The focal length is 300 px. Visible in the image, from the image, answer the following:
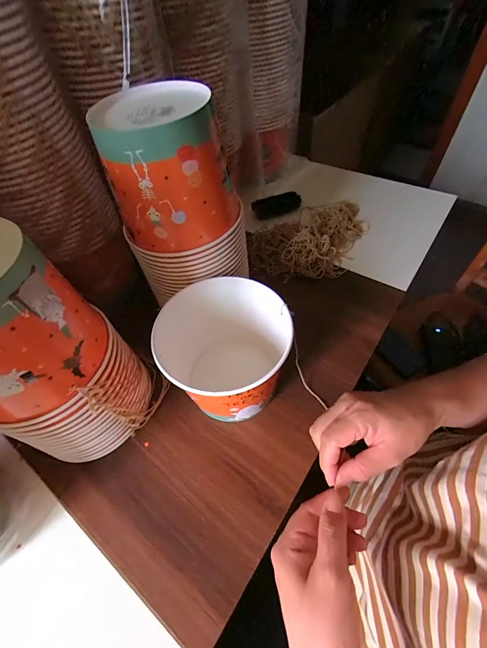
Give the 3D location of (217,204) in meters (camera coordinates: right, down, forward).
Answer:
(-0.031, -0.143, 0.353)

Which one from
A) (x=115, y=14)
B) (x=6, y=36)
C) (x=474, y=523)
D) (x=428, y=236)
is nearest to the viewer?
(x=474, y=523)

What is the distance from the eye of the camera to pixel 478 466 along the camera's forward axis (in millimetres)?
245

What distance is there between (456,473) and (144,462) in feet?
1.14

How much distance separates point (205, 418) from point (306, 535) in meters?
0.21

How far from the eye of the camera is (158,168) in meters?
0.29

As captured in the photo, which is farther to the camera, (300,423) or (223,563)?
(300,423)

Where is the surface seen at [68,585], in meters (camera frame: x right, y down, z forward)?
(-0.294, 0.441, 0.500)

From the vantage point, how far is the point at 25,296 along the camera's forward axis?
0.779ft

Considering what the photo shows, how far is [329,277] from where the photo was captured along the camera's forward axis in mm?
557

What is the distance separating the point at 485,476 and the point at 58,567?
64.6 centimetres

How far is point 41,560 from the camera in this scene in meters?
0.51

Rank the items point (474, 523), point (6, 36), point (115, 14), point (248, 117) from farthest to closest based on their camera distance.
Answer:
point (248, 117), point (115, 14), point (6, 36), point (474, 523)

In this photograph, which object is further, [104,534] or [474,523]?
[104,534]

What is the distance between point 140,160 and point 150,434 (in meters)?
0.34

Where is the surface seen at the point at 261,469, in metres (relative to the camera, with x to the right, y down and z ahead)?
(0.023, 0.185, 0.378)

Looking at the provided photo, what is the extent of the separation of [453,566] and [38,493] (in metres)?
0.46

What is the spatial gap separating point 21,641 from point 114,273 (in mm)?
557

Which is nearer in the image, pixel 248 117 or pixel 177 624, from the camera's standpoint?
pixel 177 624

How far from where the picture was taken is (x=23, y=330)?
24.0cm

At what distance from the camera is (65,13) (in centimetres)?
32.6

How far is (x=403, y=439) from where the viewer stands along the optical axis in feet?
0.85

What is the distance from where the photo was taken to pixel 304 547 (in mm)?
239
